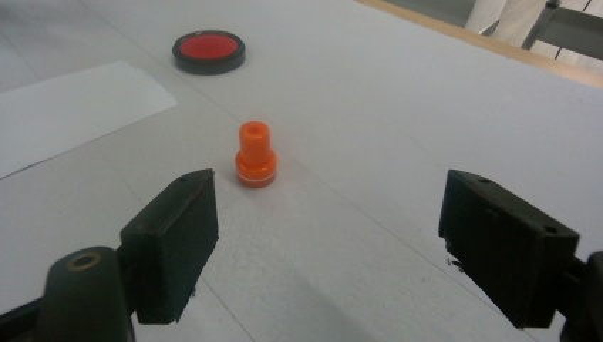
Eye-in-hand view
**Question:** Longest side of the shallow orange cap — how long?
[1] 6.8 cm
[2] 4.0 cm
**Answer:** 2

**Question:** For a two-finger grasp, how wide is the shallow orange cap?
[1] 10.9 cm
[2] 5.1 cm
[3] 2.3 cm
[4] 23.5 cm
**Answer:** 3

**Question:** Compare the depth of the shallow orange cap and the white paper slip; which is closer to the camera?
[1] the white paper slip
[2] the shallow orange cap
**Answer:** 2

